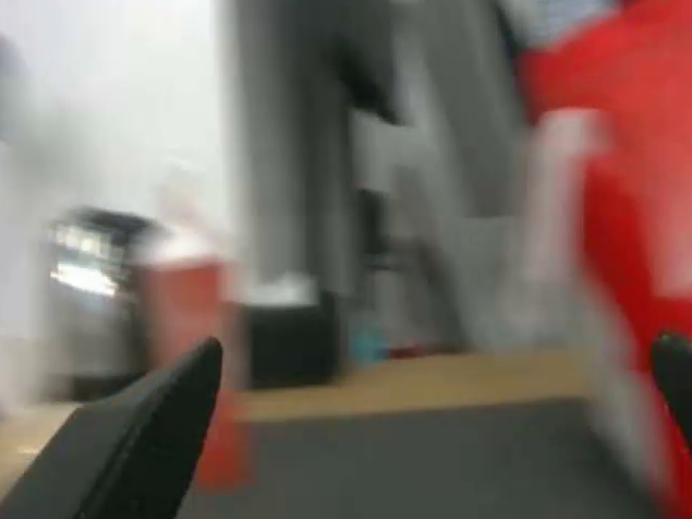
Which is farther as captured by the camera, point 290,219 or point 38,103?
point 290,219

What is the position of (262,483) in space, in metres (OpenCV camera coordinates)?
(-0.083, 0.169, 0.529)

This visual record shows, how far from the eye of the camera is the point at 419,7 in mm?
1906

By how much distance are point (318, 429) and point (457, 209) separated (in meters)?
2.535

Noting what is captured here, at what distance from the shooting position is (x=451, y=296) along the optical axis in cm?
293.6

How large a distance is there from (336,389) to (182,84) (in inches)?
18.94

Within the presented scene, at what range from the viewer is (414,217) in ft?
9.803

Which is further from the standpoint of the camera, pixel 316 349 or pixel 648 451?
pixel 316 349

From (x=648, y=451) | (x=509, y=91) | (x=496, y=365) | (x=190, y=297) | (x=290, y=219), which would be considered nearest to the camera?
(x=648, y=451)

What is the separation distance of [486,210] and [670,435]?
176.8 centimetres

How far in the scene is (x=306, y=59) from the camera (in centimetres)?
101.0

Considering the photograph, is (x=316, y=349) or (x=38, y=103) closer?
(x=316, y=349)

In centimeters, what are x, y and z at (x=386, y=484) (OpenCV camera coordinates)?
(3.9, 16.1, 49.2)

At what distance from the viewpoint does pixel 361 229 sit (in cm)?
158.3

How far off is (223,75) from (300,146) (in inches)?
6.34

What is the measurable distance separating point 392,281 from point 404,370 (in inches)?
44.70

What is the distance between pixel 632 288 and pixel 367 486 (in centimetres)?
27.4

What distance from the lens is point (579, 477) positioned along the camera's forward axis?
45.4cm

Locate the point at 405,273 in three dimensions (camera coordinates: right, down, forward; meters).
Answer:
(0.257, 0.047, 2.222)

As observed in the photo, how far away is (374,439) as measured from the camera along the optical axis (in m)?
0.592

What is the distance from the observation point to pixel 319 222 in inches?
40.40

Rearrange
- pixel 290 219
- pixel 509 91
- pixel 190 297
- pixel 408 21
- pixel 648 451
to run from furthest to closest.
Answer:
1. pixel 408 21
2. pixel 509 91
3. pixel 290 219
4. pixel 190 297
5. pixel 648 451

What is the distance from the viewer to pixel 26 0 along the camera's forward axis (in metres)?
0.985
